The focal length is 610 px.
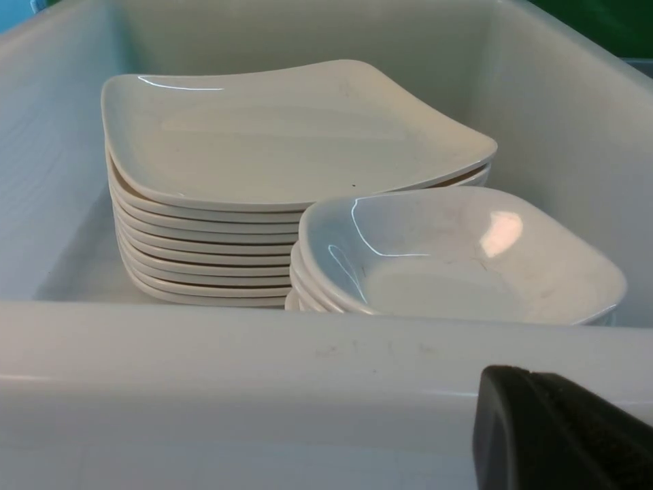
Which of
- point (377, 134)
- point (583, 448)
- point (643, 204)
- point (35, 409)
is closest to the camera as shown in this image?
point (583, 448)

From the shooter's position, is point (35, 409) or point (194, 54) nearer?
point (35, 409)

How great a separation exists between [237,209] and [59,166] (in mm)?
188

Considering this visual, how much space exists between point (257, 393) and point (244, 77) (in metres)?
0.45

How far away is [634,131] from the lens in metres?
0.33

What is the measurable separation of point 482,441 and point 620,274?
160 mm

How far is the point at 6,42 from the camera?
1.268 ft

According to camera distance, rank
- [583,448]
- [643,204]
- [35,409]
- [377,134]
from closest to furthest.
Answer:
[583,448], [35,409], [643,204], [377,134]

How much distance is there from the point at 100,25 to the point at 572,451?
54.3 centimetres

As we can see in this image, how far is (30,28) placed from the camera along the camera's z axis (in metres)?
0.42

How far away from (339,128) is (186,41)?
0.20 metres

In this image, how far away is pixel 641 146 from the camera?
0.33 metres

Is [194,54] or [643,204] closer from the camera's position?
[643,204]

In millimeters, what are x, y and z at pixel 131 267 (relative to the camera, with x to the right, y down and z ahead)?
(-119, 14, 371)

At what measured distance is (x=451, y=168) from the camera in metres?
0.39

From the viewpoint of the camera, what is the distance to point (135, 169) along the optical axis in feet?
1.35

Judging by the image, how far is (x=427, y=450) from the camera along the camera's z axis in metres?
0.14

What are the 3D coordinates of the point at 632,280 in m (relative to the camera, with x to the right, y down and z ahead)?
(0.153, 0.018, 0.317)

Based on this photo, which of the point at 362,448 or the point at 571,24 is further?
the point at 571,24

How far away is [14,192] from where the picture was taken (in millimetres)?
382

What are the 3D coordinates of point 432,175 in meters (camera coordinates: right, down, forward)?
(0.065, -0.043, 0.385)

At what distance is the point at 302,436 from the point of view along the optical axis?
13.4 cm

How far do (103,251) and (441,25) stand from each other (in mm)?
370
